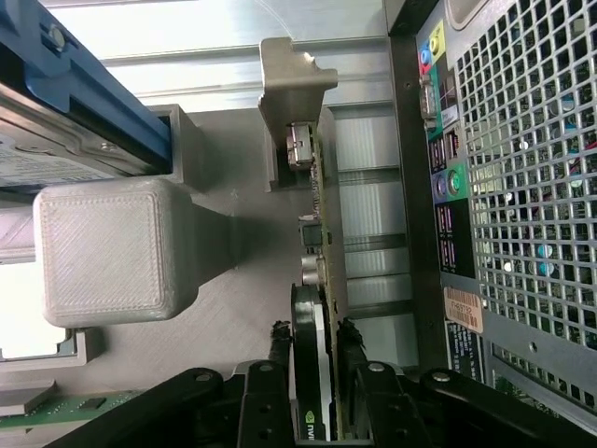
Give me the depth of the gpu @ (322, 234). Answer in inches. A rough figure will do. Answer: 6 inches.
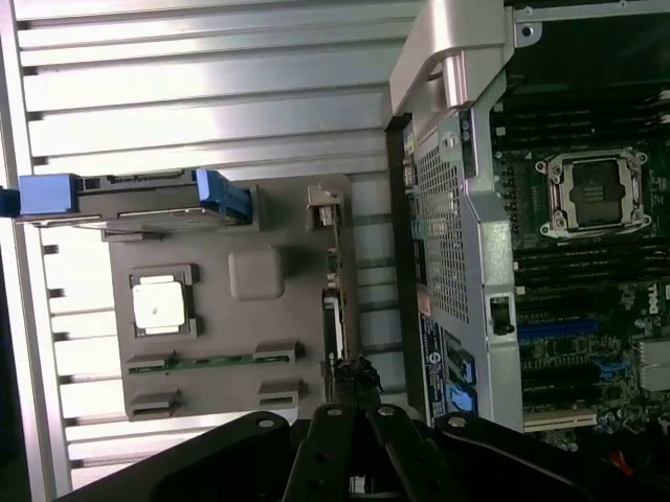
Give me the depth of the table @ (209, 94). Answer in inches. A rough figure will do. Answer: 15 inches.
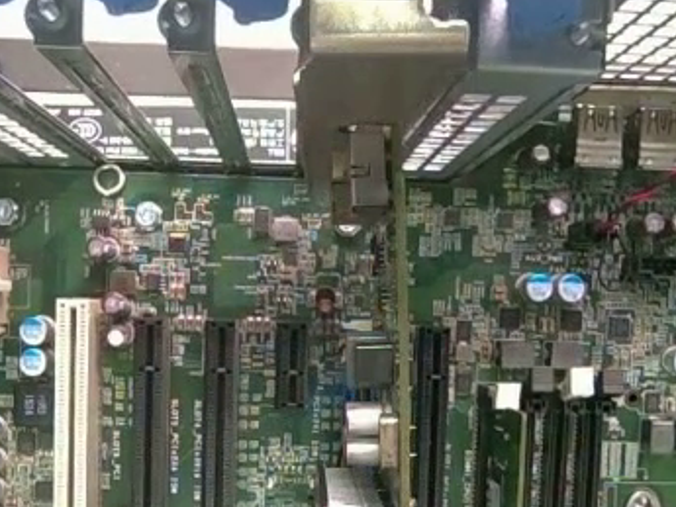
Give me the depth of the spot at pixel (582, 484). Answer in inches. A rough figure will do. Answer: 9 inches.
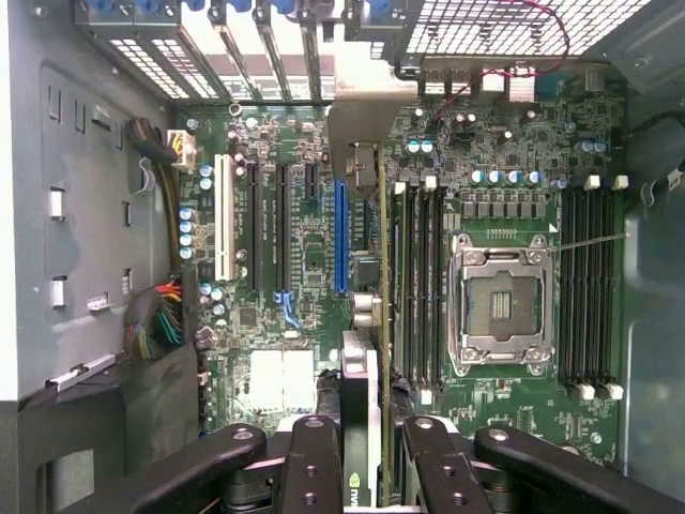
Give me the depth of the motherboard @ (288, 288). Answer in inches. A rough figure will do. Answer: 12 inches.
